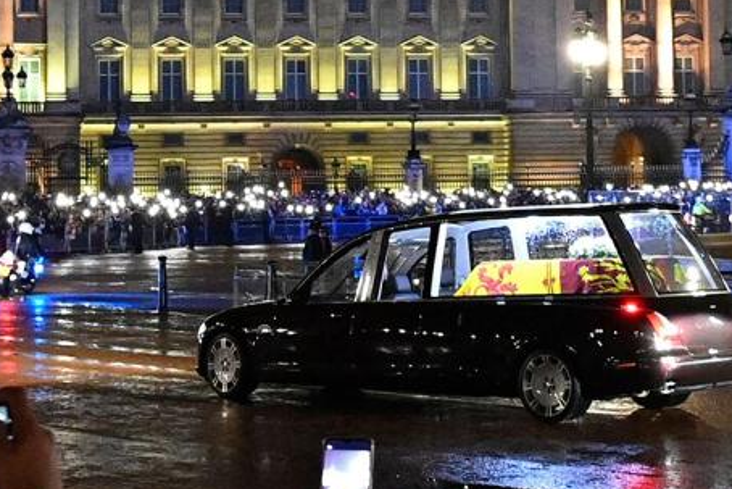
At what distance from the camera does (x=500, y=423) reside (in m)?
13.1

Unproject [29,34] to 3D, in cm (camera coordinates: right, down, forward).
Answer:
(-1533, -961, 7678)

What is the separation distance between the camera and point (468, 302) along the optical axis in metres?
13.3

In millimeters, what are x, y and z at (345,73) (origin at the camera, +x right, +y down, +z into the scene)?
(-955, -8093, 78378)

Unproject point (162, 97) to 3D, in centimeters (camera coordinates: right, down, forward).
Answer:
(-945, -684, 7768)

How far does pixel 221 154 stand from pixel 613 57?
18778mm

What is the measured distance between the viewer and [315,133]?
254 ft

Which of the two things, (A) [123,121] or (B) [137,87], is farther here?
(B) [137,87]

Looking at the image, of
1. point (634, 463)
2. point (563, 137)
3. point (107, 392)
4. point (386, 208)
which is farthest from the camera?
point (563, 137)

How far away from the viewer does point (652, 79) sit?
254 feet

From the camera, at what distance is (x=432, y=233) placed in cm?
1374

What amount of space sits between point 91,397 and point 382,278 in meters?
2.99

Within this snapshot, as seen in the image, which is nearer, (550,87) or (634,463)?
(634,463)

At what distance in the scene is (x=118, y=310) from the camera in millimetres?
26766

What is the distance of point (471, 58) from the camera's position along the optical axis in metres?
78.4

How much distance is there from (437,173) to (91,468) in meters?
65.7

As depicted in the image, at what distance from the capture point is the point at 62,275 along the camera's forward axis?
37602mm

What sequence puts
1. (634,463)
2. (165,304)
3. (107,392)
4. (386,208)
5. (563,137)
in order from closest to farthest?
(634,463) → (107,392) → (165,304) → (386,208) → (563,137)

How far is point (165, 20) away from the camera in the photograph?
77830 millimetres

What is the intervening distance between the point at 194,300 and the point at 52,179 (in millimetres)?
36716

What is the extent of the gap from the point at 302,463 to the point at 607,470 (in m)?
2.09

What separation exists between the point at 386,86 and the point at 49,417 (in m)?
65.0
